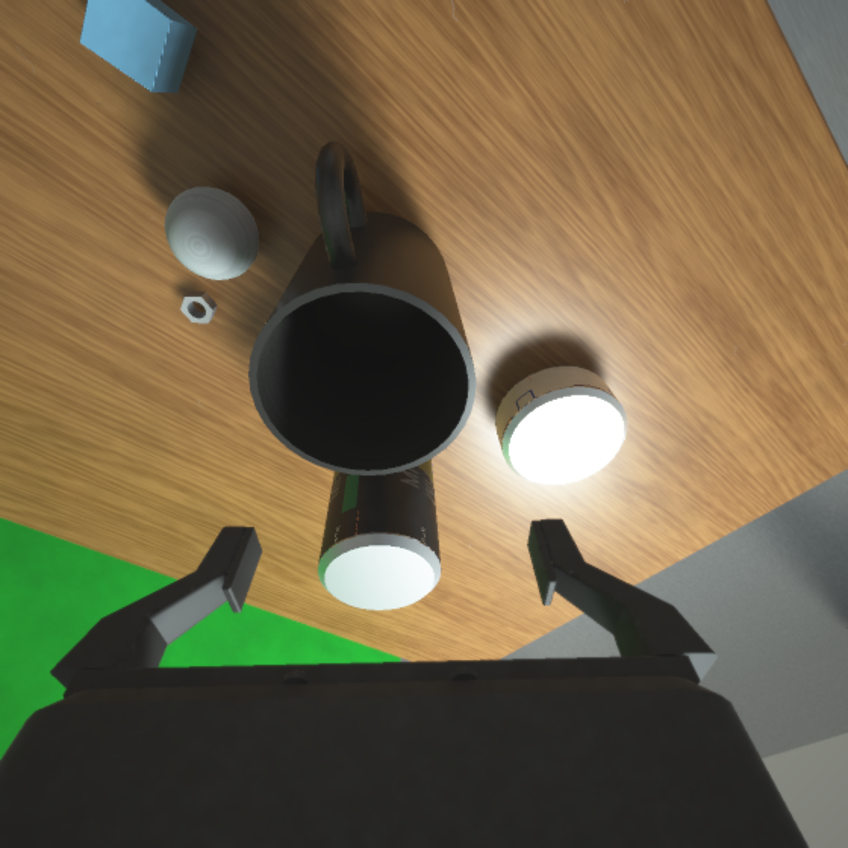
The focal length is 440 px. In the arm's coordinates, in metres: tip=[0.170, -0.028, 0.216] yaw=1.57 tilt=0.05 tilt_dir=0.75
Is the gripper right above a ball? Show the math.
Ball: at (212, 233)
Where the gripper would land: (396, 317)
Offset right in the image: about -0.082 m
Offset up in the image: about 0.060 m
Image right, in the arm's axes = (cos(yaw), sin(yaw)) = (cos(1.57), sin(1.57)) = (0.001, 1.000)
Image up, in the arm's axes = (-sin(yaw), cos(yaw)) = (-1.000, 0.001)
Move = offset right * image right + offset up * image up = -0.082 * (0.001, 1.000) + 0.060 * (-1.000, 0.001) = (-0.060, -0.082) m
Goal = tip + move = (0.170, -0.028) + (-0.060, -0.082) = (0.110, -0.110) m
Length of the move = sqrt((-0.060)^2 + (-0.082)^2) = 0.102 m
Lined up (within 0.02 m)? 0.102 >= 0.02, so no
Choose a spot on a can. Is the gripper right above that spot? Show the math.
Can: at (380, 539)
Where the gripper would land: (396, 317)
Offset right in the image: about -0.011 m
Offset up in the image: about -0.066 m
Image right, in the arm's axes = (cos(yaw), sin(yaw)) = (cos(1.57), sin(1.57)) = (0.001, 1.000)
Image up, in the arm's axes = (-sin(yaw), cos(yaw)) = (-1.000, 0.001)
Move = offset right * image right + offset up * image up = -0.011 * (0.001, 1.000) + (-0.066) * (-1.000, 0.001) = (0.066, -0.011) m
Goal = tip + move = (0.170, -0.028) + (0.066, -0.011) = (0.236, -0.039) m
Length of the move = sqrt(0.066^2 + (-0.011)^2) = 0.067 m
Lined up (within 0.02 m)? 0.067 >= 0.02, so no
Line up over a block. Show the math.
Block: at (140, 40)
Where the gripper would land: (396, 317)
Offset right in the image: about -0.093 m
Offset up in the image: about 0.128 m
Image right, in the arm's axes = (cos(yaw), sin(yaw)) = (cos(1.57), sin(1.57)) = (0.001, 1.000)
Image up, in the arm's axes = (-sin(yaw), cos(yaw)) = (-1.000, 0.001)
Move = offset right * image right + offset up * image up = -0.093 * (0.001, 1.000) + 0.128 * (-1.000, 0.001) = (-0.128, -0.093) m
Goal = tip + move = (0.170, -0.028) + (-0.128, -0.093) = (0.042, -0.121) m
Length of the move = sqrt((-0.128)^2 + (-0.093)^2) = 0.158 m
Lined up already (within 0.02 m)? 0.158 >= 0.02, so no
